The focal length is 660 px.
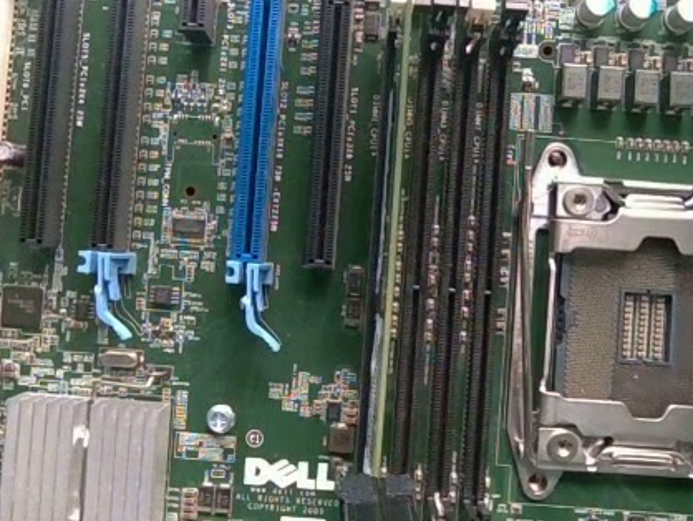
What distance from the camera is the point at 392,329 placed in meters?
0.190

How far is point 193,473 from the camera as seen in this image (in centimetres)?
19.2

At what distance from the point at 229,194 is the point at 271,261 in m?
0.023

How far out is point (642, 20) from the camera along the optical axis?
18.7cm

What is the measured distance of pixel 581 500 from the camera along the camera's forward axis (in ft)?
0.626

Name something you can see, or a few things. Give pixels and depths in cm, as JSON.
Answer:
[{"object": "ribbed silver block", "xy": [83, 468], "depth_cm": 18.5}, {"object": "bare metal-framed socket", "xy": [644, 314], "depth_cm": 18.9}]

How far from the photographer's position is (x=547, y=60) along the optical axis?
193 millimetres

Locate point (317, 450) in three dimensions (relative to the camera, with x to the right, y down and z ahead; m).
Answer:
(-0.008, 0.055, 0.192)

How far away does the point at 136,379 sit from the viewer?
0.192 metres

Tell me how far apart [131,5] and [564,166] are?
13.5 cm

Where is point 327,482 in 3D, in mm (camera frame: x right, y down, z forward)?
(-6, 65, 192)

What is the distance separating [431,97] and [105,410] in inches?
5.14

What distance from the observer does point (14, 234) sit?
194 millimetres

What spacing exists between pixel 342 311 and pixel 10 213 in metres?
0.103

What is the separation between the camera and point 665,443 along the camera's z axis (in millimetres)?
186
